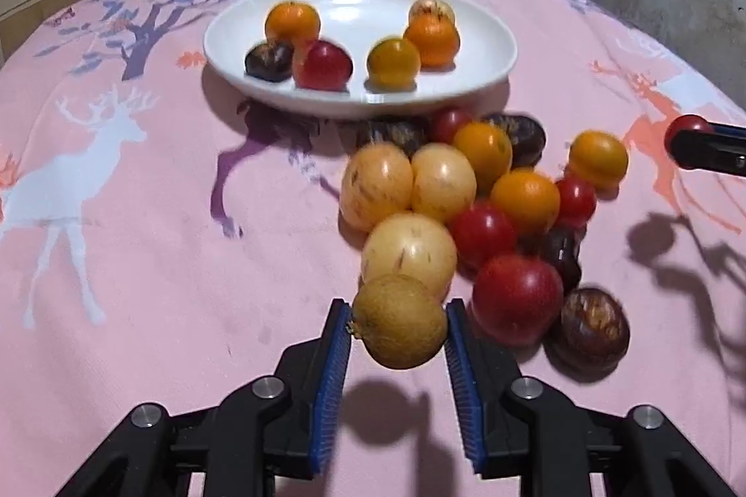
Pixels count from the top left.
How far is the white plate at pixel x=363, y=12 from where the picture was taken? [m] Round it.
approx. 0.38m
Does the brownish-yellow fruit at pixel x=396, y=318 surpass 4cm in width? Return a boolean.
false
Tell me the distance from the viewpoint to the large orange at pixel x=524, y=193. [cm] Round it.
approx. 19cm
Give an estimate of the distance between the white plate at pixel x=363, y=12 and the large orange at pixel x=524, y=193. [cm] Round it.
approx. 29cm
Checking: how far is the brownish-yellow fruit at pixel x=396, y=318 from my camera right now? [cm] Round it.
approx. 10cm
